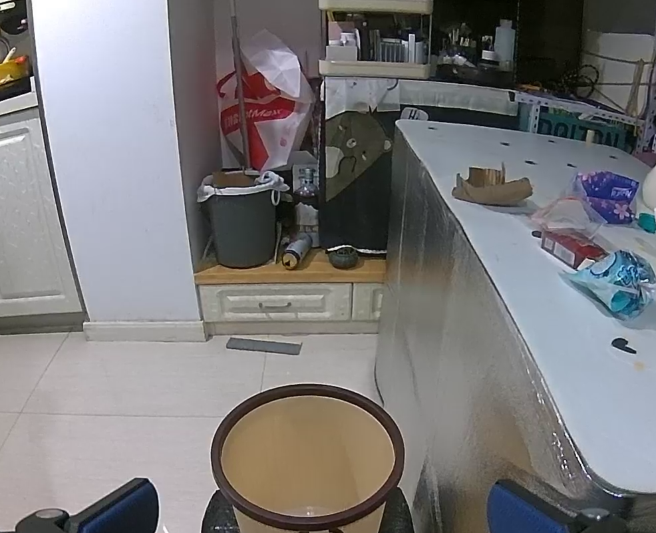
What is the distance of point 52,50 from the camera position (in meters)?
1.217

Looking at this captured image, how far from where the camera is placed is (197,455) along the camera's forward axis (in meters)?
1.194

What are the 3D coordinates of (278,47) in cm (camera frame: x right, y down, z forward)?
(-15.3, -70.8, 148.7)

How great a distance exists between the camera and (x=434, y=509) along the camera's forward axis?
0.649 meters

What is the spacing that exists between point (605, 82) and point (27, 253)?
82.13 inches

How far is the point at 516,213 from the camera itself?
27.21 inches

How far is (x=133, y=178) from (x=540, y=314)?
1.284 m

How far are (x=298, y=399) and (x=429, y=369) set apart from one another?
216 millimetres

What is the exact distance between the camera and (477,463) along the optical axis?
48.8 cm

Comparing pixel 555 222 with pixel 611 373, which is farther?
pixel 555 222

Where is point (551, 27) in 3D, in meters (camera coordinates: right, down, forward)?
(0.814, -0.938, 1.589)

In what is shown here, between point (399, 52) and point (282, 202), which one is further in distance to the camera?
point (282, 202)

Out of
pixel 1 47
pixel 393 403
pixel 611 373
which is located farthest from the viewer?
pixel 1 47

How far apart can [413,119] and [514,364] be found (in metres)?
1.154

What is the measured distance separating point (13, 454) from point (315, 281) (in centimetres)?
107.5

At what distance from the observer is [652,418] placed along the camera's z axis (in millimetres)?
312

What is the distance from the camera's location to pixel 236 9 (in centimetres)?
164.1

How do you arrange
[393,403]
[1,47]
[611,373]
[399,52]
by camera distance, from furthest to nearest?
[1,47], [399,52], [393,403], [611,373]

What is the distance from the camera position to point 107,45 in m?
1.225

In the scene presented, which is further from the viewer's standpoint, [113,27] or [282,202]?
[282,202]

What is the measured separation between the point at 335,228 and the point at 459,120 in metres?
0.522

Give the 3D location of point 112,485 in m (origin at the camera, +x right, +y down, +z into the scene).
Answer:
(-0.555, 0.535, 1.094)

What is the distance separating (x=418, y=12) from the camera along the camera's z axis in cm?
130.2
